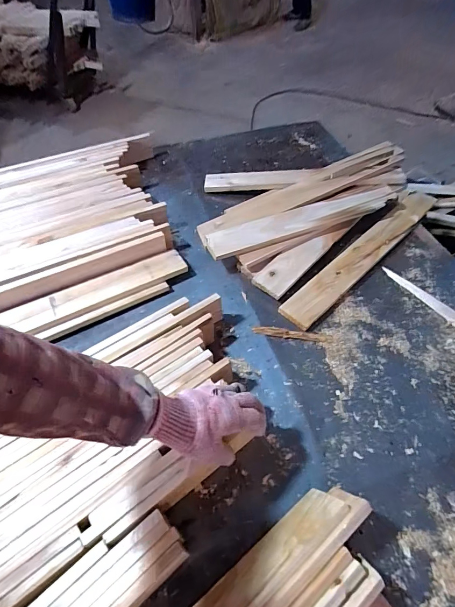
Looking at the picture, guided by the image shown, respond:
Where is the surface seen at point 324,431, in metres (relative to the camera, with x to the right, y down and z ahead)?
(0.153, 0.202, 0.559)

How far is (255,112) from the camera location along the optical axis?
232.3cm

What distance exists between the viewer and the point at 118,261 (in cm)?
72.3

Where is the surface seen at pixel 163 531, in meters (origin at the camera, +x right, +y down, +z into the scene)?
(-0.076, 0.273, 0.423)

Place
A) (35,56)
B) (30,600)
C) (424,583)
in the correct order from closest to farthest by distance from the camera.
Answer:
(30,600), (424,583), (35,56)

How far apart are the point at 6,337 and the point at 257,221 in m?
0.587

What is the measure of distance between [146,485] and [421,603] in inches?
14.56

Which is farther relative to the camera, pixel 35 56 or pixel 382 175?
pixel 35 56

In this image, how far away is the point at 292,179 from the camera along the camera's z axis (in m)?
0.878

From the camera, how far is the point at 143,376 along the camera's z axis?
15.96 inches

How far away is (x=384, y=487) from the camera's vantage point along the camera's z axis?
514 mm

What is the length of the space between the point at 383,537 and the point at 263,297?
42.4cm

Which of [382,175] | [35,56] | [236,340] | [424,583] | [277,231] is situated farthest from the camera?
[35,56]

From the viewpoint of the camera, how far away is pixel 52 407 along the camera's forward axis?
30.7 centimetres

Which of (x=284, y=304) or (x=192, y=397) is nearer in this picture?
(x=192, y=397)

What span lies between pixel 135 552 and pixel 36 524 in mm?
127

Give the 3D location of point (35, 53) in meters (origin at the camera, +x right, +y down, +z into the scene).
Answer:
(-1.202, -1.569, 2.218)

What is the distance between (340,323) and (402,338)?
4.52 inches

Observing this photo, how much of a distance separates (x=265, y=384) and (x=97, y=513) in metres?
0.308

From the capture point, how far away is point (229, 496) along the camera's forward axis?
0.503 m

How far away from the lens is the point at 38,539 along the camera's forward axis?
1.379 feet

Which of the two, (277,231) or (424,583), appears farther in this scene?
(277,231)

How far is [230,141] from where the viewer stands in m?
1.053
